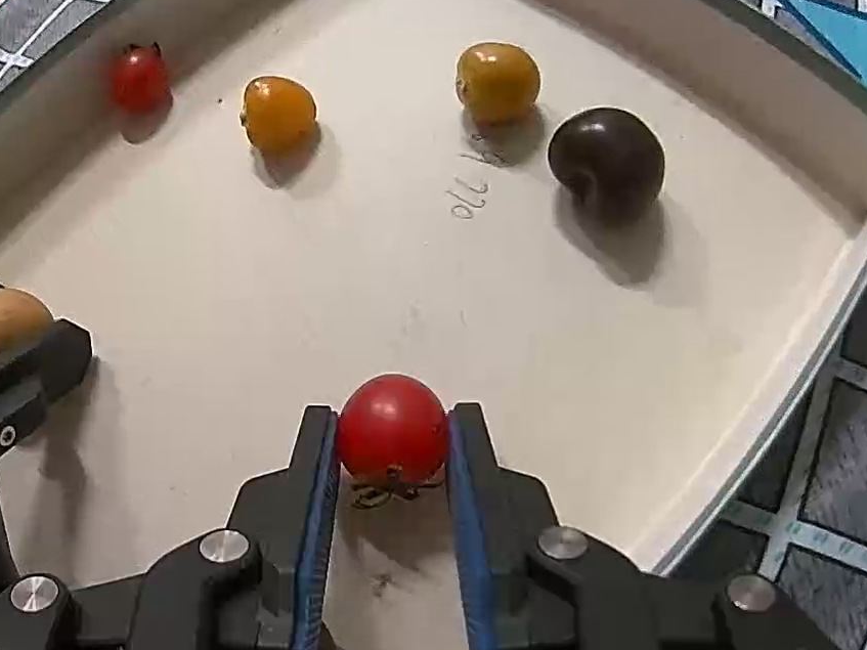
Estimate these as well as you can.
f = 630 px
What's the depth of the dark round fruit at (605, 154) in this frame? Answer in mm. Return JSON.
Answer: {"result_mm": 134}
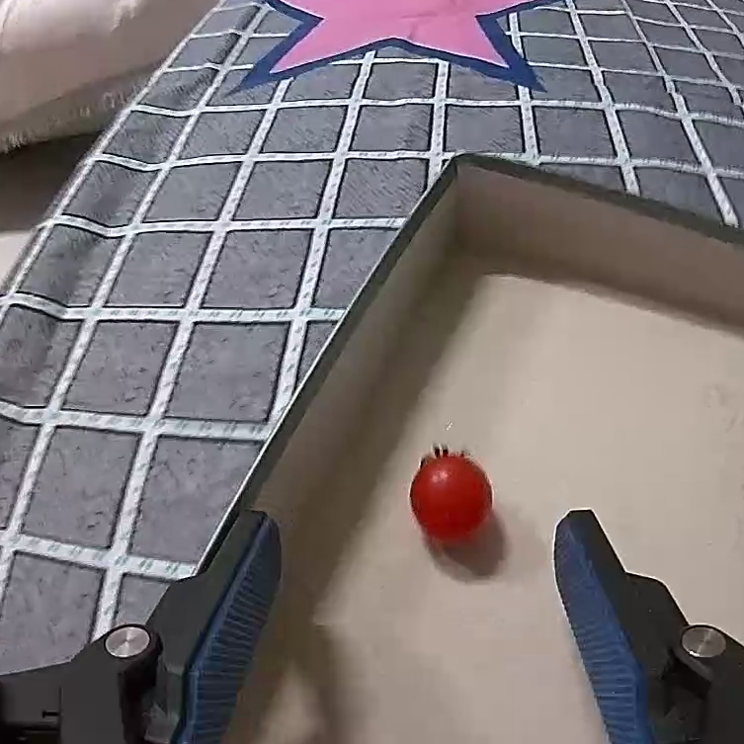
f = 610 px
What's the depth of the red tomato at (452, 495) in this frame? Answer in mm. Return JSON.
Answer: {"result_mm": 135}
